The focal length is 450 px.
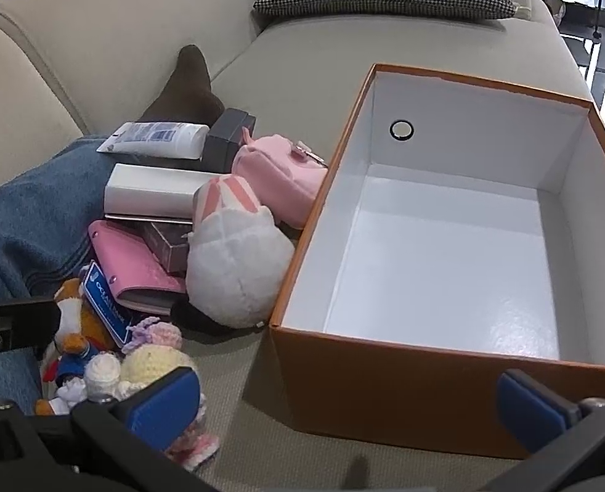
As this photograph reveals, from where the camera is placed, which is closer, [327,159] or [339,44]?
[327,159]

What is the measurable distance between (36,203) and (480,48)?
2.412ft

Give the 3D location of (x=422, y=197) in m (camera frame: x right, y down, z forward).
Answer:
(0.119, -0.049, 0.452)

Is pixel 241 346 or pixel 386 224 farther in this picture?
pixel 386 224

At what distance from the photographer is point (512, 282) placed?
1.215ft

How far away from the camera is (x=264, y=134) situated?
56.9 cm

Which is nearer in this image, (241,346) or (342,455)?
(342,455)

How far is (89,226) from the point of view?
385 mm

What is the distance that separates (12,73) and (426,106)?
1.556 ft

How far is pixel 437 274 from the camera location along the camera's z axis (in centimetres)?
38.5

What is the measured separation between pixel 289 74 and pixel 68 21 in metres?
0.35

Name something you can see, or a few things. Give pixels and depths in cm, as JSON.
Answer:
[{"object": "orange box", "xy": [419, 402], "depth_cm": 23.4}, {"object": "sofa", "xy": [389, 38], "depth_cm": 76.9}]

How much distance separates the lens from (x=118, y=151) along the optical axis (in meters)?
0.45

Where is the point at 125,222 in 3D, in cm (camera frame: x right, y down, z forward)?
(-16.2, -2.2, 40.2)

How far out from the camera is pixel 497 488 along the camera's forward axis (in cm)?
5.7

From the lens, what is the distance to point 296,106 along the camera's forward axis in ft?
2.00

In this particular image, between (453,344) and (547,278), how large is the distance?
0.396 ft

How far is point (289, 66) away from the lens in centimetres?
70.9
